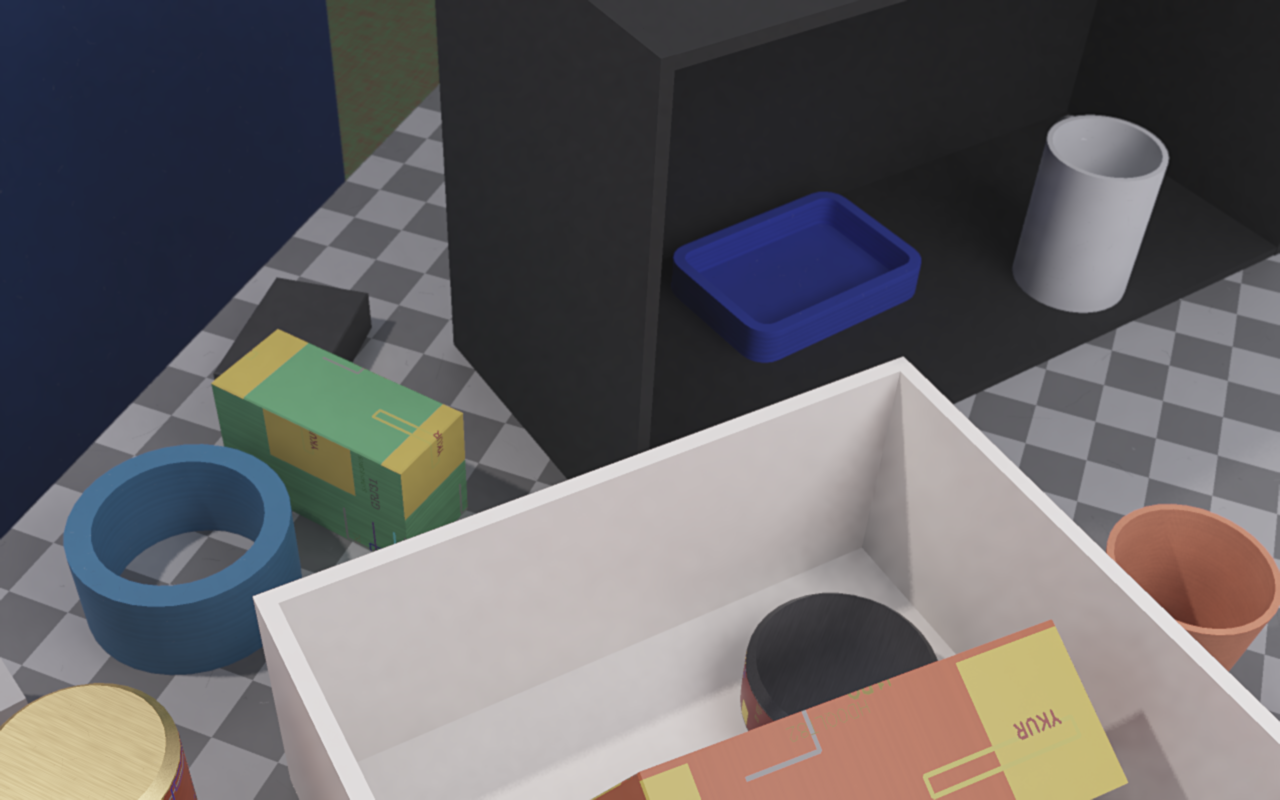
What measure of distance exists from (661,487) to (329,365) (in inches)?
7.72

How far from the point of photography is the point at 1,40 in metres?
0.938

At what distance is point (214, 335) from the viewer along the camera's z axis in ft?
2.744

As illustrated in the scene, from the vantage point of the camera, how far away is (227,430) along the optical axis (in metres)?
0.727

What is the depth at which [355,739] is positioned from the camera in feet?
2.039

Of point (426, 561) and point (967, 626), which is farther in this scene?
point (967, 626)

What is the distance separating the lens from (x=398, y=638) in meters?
0.594

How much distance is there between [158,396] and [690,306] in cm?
30.0

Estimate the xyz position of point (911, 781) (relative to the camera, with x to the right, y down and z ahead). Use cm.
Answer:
(9.2, 12.9, 50.3)

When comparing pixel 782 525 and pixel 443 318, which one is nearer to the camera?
pixel 782 525

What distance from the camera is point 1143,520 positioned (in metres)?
0.650

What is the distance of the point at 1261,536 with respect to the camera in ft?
2.485

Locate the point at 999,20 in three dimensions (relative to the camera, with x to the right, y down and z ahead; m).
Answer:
(0.228, -0.241, 0.941)

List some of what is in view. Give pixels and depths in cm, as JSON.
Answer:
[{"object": "box", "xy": [345, 441], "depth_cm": 68.3}, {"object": "mug", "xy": [1088, 212], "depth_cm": 83.0}]

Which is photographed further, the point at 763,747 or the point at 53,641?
the point at 53,641

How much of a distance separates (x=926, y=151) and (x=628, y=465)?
0.463 meters

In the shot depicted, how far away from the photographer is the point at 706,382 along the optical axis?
0.816 metres

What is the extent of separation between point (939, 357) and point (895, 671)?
0.254 metres
